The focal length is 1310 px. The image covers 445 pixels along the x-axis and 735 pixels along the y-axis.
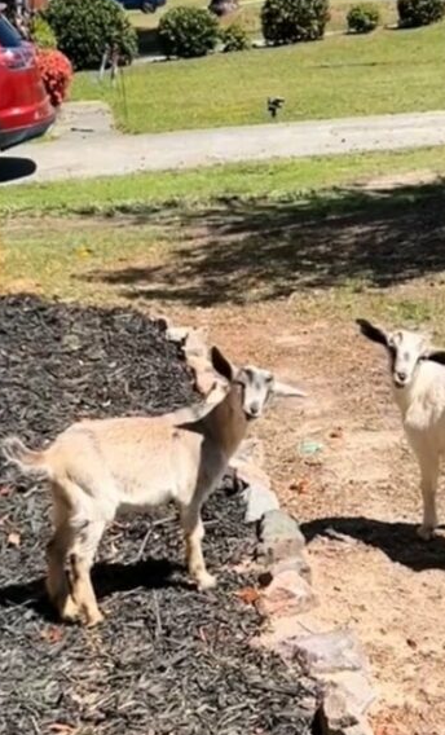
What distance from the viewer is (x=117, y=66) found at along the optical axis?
1202 inches

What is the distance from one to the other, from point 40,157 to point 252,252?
775cm

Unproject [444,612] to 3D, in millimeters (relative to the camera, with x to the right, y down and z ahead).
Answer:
(861, 951, 5036)

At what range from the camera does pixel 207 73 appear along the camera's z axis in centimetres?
2963

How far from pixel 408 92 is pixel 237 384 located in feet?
62.9

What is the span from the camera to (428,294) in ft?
30.6

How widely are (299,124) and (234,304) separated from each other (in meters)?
11.1

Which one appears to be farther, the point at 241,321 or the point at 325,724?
the point at 241,321

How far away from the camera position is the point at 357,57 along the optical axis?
3029 centimetres

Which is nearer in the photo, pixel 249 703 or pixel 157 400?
pixel 249 703

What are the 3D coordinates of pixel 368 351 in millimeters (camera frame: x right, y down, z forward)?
(939, -104, 8446)

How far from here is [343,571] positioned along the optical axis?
5.43m

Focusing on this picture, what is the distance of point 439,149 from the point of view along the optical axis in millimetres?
16321

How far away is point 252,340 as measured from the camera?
8.84 m

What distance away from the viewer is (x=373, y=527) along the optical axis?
19.3 ft

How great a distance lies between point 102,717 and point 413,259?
6992 mm

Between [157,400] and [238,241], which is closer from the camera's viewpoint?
[157,400]

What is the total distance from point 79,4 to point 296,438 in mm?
26946

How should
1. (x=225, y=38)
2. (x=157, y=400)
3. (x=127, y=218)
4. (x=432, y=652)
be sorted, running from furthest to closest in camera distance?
(x=225, y=38) > (x=127, y=218) > (x=157, y=400) > (x=432, y=652)

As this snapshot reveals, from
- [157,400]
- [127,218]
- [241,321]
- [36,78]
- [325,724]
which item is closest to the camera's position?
[325,724]

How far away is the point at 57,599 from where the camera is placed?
14.8 feet

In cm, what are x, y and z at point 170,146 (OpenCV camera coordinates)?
(-74, -313, 1882)

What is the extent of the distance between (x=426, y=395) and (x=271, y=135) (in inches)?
568
